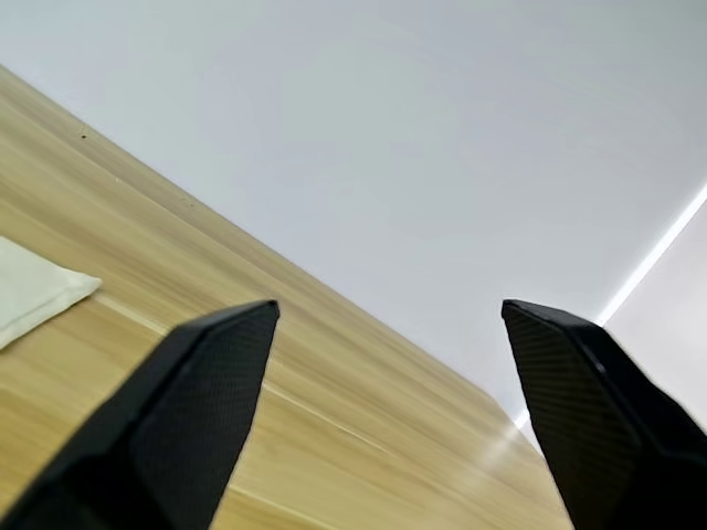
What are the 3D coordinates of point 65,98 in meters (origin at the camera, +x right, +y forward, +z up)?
(-0.484, 0.548, 0.308)

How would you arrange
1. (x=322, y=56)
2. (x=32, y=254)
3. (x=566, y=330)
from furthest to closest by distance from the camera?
(x=322, y=56)
(x=32, y=254)
(x=566, y=330)

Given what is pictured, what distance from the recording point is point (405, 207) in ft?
2.165

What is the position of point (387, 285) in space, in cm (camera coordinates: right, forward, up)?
(6.2, 70.4, -0.1)

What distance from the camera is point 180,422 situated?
61 mm

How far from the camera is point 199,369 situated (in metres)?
0.063

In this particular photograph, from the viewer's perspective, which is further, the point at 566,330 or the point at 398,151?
the point at 398,151

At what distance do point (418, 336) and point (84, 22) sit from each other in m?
0.808

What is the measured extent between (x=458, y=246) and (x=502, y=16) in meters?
0.409

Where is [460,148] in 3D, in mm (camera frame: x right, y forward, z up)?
(195, 639, 260)

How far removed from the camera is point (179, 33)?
0.536 meters

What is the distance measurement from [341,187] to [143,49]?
384mm

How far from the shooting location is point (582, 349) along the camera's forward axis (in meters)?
0.063

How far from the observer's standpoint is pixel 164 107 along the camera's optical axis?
56.6cm

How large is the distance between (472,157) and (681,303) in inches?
22.74

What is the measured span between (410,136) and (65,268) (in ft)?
1.800

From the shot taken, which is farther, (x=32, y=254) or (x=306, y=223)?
(x=306, y=223)

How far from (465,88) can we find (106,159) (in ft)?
2.010

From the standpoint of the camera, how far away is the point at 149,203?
491 millimetres

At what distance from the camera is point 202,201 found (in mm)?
619

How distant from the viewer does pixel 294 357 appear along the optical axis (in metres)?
0.403

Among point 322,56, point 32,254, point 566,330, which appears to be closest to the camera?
point 566,330

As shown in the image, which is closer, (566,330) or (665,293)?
(566,330)
